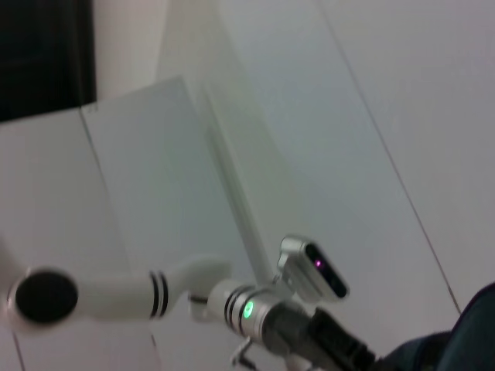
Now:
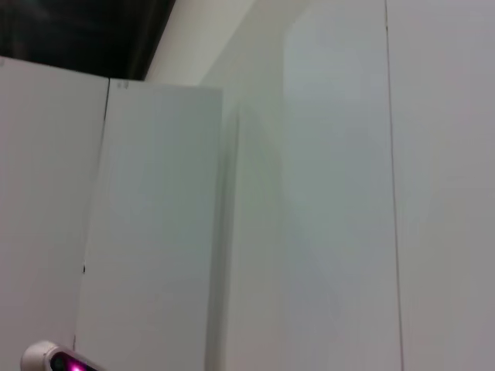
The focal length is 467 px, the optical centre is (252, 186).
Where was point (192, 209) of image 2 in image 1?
[200, 190]
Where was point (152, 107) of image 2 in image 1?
[127, 117]
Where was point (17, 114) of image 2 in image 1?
[16, 172]
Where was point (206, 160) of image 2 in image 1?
[194, 143]
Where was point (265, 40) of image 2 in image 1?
[202, 19]
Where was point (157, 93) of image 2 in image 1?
[126, 104]
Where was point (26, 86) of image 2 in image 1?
[12, 145]
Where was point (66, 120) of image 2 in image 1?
[60, 159]
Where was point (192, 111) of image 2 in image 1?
[163, 106]
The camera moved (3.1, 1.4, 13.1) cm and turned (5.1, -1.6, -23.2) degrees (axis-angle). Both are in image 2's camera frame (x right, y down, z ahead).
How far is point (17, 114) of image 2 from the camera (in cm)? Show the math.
In image 1: (16, 172)
Lens distortion: small
Corrected for the turn = (16, 172) rotated by (-5.1, 1.6, 23.2) degrees = (49, 125)
Shift in x = 49 - 17 = 32 px
Pixels from centre = 49 - 252 = -203 px
Depth = (focal length * move right - pixels from centre * move ahead) / shift = (467 * 3.1 - (-203) * 13.1) / 32 = (1447.7 - (-2659.3)) / 32 = 4107 / 32 = 128.3 cm
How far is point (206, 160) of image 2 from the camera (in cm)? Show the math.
In image 1: (194, 143)
Lens distortion: small
Corrected for the turn = (194, 143) rotated by (-5.1, 1.6, 23.2) degrees = (220, 167)
Shift in x = 220 - 206 = 14 px
Pixels from centre = 220 - 252 = -32 px
Depth = (focal length * move right - pixels from centre * move ahead) / shift = (467 * 3.1 - (-32) * 13.1) / 14 = (1447.7 - (-419.2)) / 14 = 1866.9 / 14 = 133.3 cm
